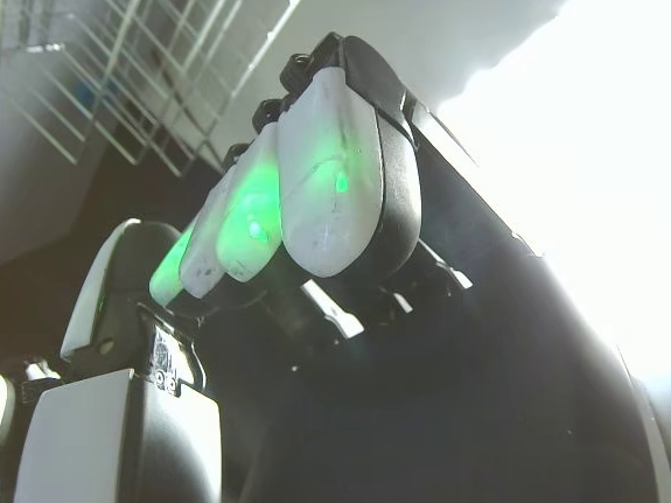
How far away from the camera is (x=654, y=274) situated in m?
0.378

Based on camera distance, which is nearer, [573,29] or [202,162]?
[573,29]

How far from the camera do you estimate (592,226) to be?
0.373 meters

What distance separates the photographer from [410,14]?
12.51 inches

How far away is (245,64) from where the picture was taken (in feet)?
1.272

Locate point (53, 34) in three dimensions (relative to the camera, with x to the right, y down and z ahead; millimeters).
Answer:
(-208, -161, 294)

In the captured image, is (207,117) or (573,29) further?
(207,117)

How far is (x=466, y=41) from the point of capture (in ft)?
1.035

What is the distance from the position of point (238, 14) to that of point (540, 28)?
26.8 cm

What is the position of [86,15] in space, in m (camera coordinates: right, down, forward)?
(-0.189, -0.180, 0.301)

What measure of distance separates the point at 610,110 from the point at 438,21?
169 mm

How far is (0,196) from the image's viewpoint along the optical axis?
1.340 ft

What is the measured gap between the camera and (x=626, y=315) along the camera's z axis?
1.382 feet

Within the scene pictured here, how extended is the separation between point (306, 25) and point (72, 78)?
206mm

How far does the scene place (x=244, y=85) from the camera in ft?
1.320

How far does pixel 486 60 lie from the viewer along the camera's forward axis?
318mm

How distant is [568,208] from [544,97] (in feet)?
0.391

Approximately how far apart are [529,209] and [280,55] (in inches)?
11.64

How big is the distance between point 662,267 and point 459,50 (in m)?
0.312

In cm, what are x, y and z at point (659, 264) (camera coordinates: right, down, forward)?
(34.4, 1.4, 36.9)
